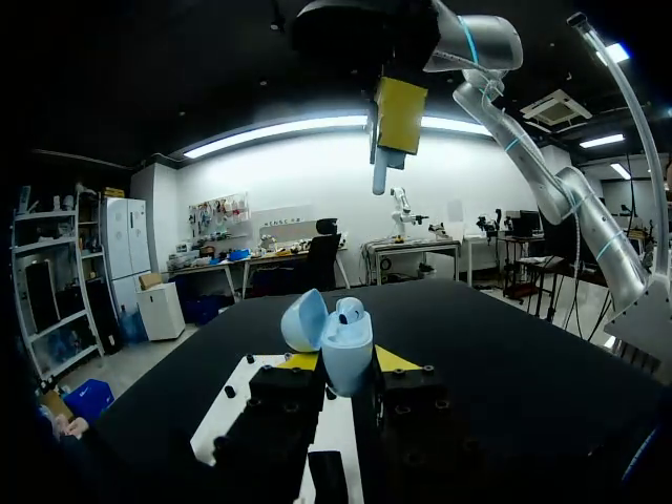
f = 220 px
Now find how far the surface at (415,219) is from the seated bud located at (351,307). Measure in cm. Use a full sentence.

From the seated bud located at (351,307) to the surface at (415,219) it is 260.9 cm.

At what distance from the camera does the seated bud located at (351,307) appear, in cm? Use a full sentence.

The seated bud located at (351,307) has a depth from the camera of 12.1 cm.

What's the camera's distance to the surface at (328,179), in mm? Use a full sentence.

The surface at (328,179) lies at roughly 2948 mm from the camera.

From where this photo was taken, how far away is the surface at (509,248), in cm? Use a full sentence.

The range from the camera to the surface at (509,248) is 256.7 cm.

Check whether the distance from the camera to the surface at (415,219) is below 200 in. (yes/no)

Yes.

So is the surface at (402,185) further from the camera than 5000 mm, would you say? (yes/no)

No.

